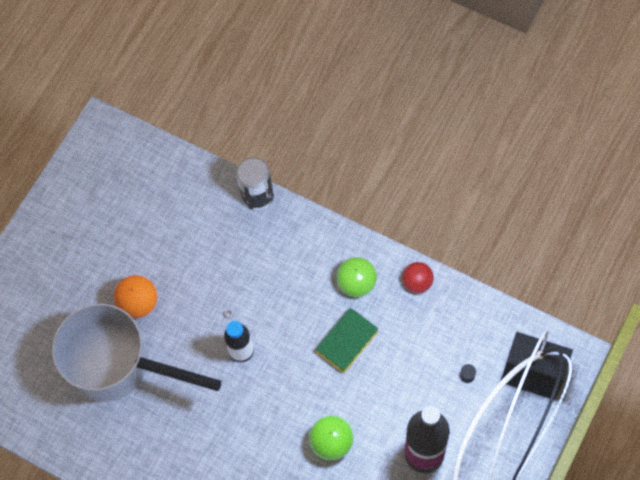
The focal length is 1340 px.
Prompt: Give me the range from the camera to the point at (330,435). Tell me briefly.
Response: Roughly 2.46 m from the viewpoint.

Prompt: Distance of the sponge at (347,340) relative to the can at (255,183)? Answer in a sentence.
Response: It comes to 0.35 m.

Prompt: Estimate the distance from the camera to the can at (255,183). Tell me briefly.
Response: About 2.60 m from the camera.

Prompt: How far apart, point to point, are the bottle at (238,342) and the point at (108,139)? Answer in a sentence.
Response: That's roughly 0.57 m.

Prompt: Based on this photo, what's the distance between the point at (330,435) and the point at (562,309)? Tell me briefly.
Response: Approximately 1.10 m.

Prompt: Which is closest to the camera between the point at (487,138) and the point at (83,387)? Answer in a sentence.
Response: The point at (83,387) is nearer the lens.

